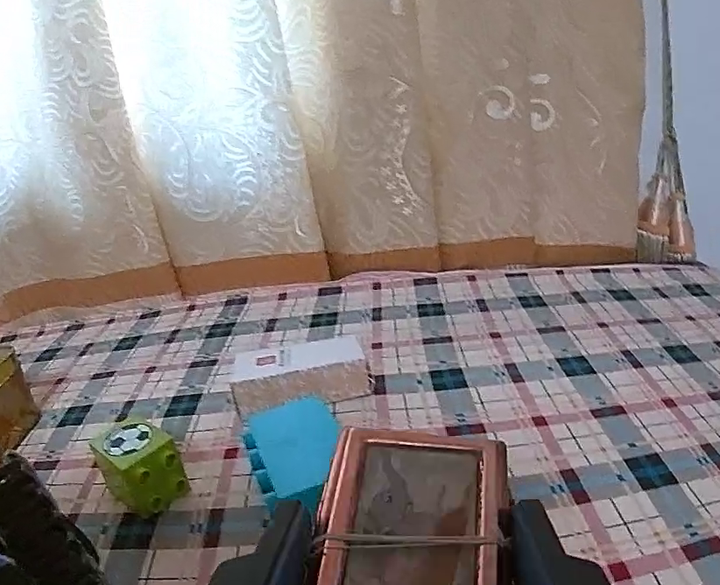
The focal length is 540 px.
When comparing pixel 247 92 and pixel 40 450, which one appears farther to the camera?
pixel 247 92

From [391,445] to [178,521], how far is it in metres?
0.156

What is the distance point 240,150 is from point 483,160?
8.39 inches

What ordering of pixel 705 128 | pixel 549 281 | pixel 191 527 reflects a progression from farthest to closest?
1. pixel 705 128
2. pixel 549 281
3. pixel 191 527

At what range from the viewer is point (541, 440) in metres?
0.260

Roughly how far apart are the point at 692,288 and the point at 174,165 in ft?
1.600

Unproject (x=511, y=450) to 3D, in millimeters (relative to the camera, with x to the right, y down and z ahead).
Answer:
(76, 79, 255)

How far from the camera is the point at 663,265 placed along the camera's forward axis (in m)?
0.489

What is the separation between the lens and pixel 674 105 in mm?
496

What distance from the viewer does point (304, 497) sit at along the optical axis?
0.199m

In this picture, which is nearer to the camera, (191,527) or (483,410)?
(191,527)

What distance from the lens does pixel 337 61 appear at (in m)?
0.435

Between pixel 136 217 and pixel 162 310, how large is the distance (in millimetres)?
92

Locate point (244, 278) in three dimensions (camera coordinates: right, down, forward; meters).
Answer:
(-0.110, -0.015, 0.508)

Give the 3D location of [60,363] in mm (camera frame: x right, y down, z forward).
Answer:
(-257, 52, 407)

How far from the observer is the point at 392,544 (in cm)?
10.3

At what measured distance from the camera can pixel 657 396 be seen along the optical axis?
11.18 inches

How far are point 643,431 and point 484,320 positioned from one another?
16.8 cm

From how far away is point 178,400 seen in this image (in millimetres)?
334

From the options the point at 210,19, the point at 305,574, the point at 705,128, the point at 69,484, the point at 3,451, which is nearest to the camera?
the point at 305,574

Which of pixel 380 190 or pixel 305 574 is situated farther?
pixel 380 190

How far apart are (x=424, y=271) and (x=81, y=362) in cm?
32.1

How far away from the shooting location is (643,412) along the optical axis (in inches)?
10.63
